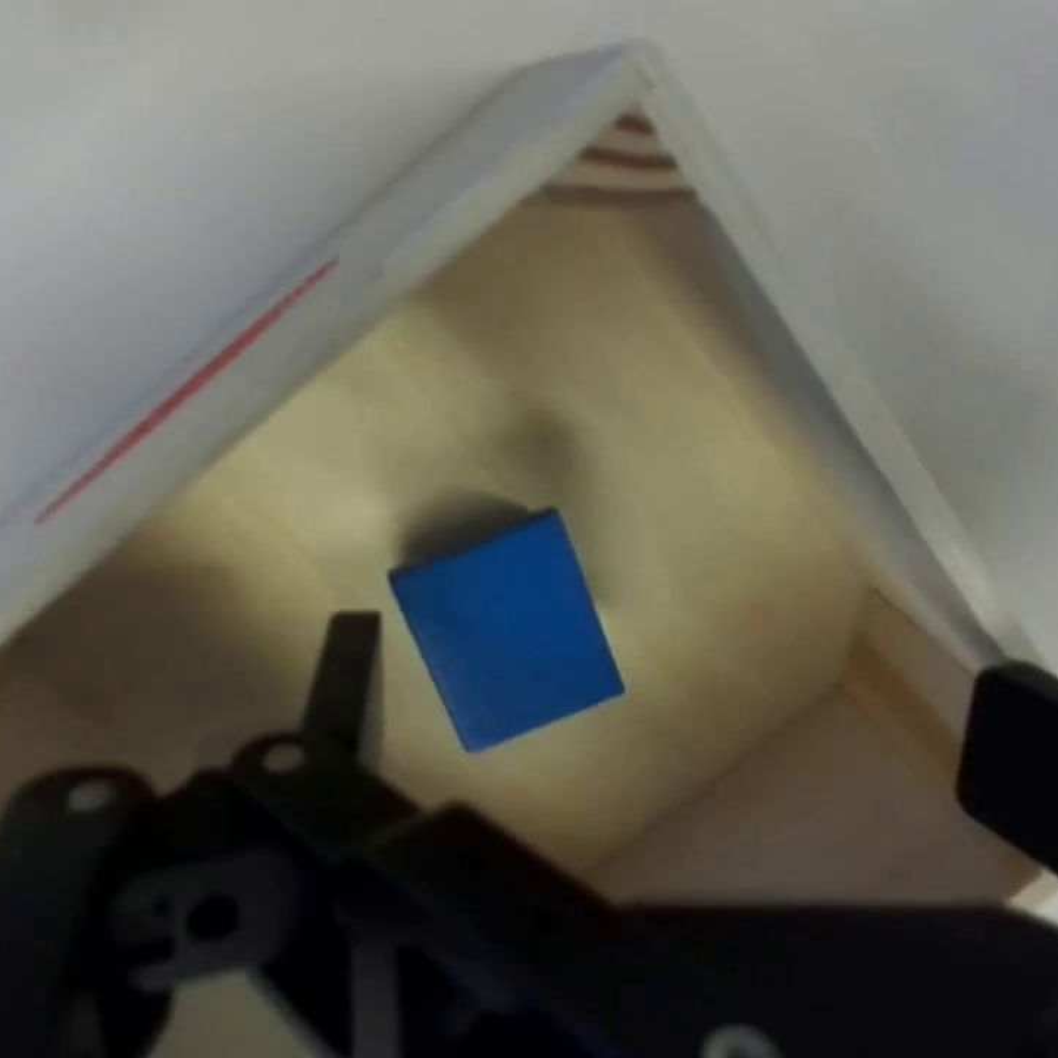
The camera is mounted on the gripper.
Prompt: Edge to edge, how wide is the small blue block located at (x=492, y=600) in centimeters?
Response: Somewhere near 2.9 centimetres.

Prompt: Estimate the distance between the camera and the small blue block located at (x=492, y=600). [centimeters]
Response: 17.8 centimetres, roughly.

